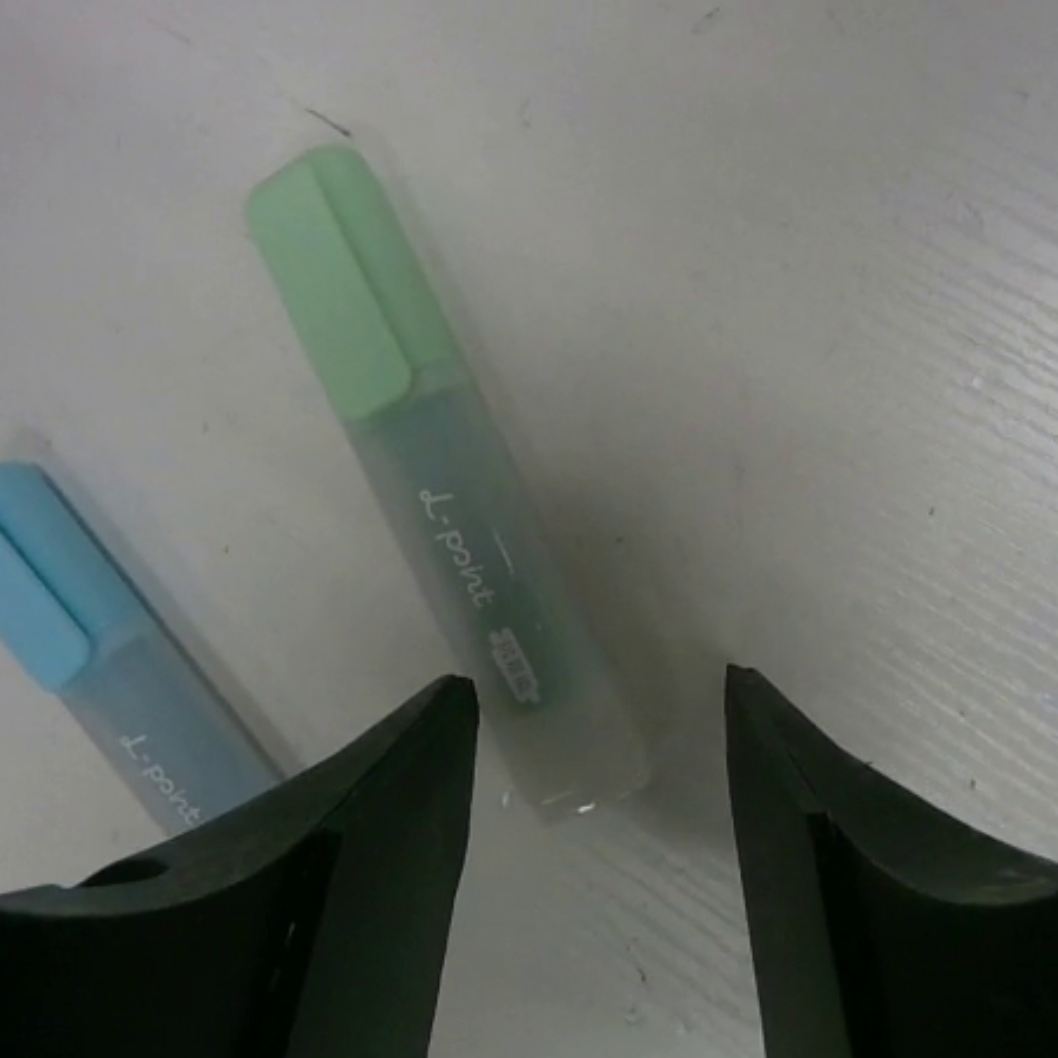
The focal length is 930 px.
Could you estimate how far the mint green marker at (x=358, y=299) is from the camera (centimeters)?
around 14.9 centimeters
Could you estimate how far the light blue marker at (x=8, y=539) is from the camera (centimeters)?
around 17.2 centimeters
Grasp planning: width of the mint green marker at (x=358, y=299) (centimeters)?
around 2.4 centimeters
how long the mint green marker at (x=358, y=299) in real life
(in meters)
around 0.119 meters
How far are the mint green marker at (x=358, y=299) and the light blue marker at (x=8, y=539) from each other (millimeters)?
around 85 millimeters
